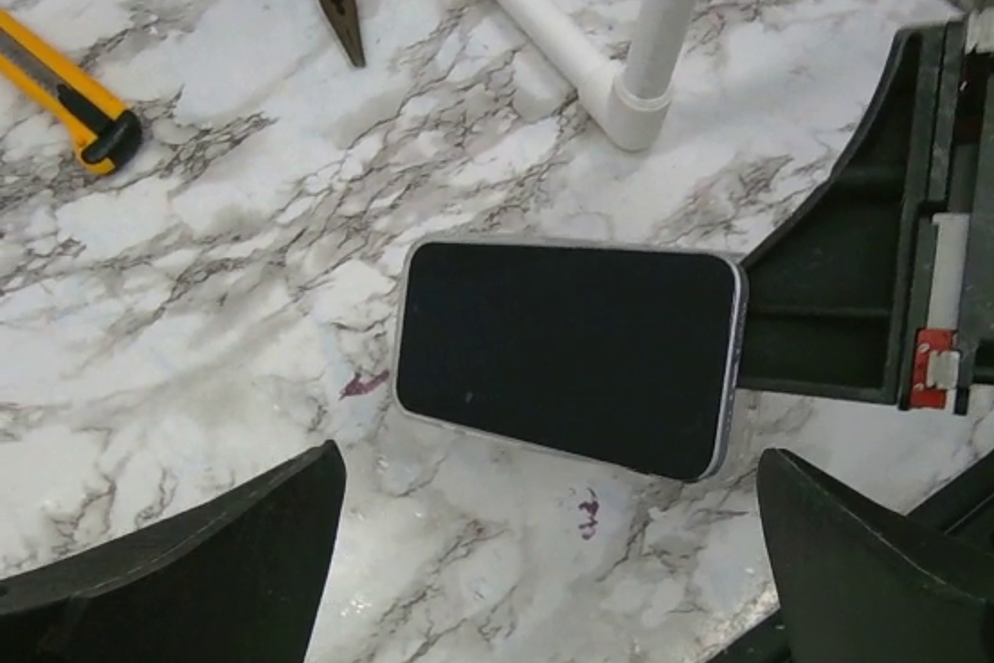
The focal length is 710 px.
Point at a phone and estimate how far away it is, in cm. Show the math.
Location: (586, 350)
Edge pixels: (556, 450), (581, 246)
Size in pixels = √((581 − 556)² + (450 − 246)²) = 206 px
Real size ≈ 6.9 cm
Distance = focal length × real size / size in pixels = 710 × 6.9 / 206 = 23.8 cm
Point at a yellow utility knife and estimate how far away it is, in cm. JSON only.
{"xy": [105, 132], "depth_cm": 37.2}
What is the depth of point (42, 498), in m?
0.332
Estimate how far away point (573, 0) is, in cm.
45.1
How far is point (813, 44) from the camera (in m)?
0.461
